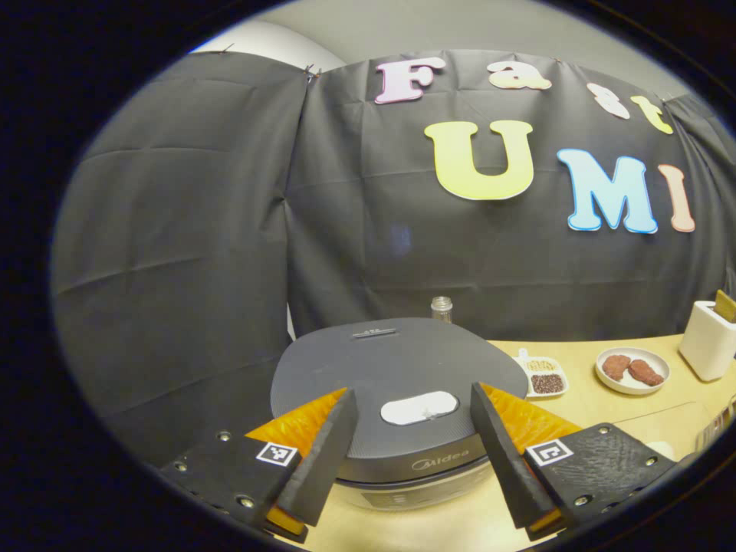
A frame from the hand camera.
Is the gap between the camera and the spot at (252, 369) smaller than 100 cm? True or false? True
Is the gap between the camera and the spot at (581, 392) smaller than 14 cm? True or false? False
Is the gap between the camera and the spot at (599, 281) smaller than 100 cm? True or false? True
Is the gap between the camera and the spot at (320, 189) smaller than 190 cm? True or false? True
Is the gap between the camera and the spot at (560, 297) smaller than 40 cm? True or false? False
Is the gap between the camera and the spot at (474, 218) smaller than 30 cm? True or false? False
